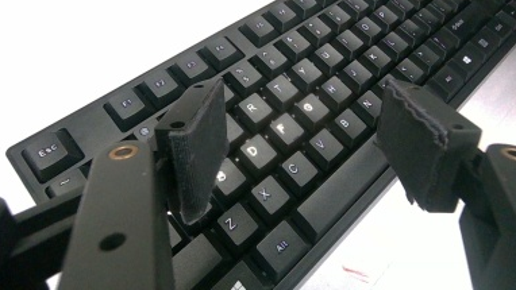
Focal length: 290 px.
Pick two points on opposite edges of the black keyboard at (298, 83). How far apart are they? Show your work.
Physical size ≈ 13.1 cm
Endpoints: (257, 10), (367, 206)
Size in the image = √((367 − 257)² + (206 − 10)²) = 225 px
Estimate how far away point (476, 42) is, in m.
0.196
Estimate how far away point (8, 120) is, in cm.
15.0
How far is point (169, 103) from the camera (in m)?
0.149
